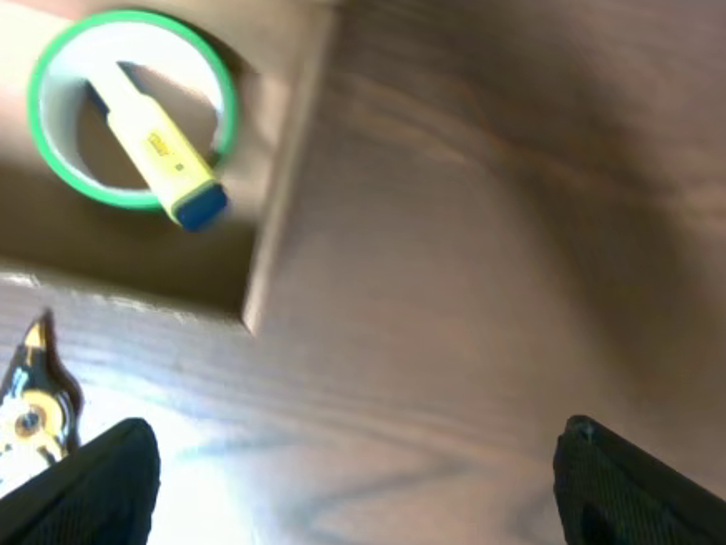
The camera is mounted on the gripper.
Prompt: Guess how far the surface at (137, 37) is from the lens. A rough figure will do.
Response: 0.25m

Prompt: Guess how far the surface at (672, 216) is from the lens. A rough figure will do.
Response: 0.37m

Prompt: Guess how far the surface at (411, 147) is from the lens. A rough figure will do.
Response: 0.32m

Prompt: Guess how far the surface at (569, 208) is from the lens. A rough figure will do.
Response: 0.35m

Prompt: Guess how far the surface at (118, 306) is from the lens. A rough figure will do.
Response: 0.29m

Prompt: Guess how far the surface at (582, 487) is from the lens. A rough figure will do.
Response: 0.08m

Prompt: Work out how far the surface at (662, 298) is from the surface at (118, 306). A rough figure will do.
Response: 0.34m

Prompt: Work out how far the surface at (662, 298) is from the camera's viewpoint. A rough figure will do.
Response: 0.37m

